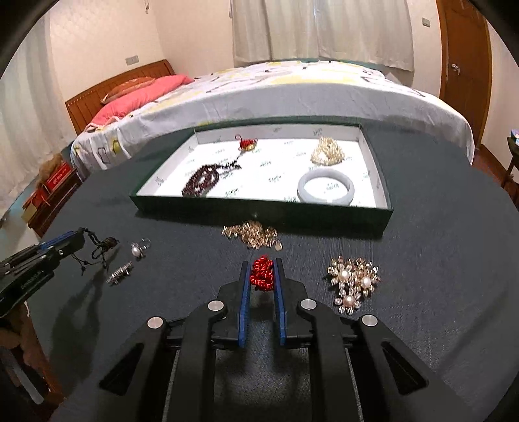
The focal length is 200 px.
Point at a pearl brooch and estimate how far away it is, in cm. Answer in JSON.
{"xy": [351, 282], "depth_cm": 14.0}
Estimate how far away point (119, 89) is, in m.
0.92
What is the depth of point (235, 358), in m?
0.12
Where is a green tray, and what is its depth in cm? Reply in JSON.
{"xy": [260, 213], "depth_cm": 19.7}
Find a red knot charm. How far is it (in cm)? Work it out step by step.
Location: (261, 274)
Opposite edges: (261, 255), (261, 291)
Apparent size = 291 − 255 = 36 px
Physical size ≈ 2.4 cm
Distance from the camera = focal length × physical size ÷ apparent size = 200 × 2.4 ÷ 36 = 13.3 cm
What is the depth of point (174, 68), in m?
1.62
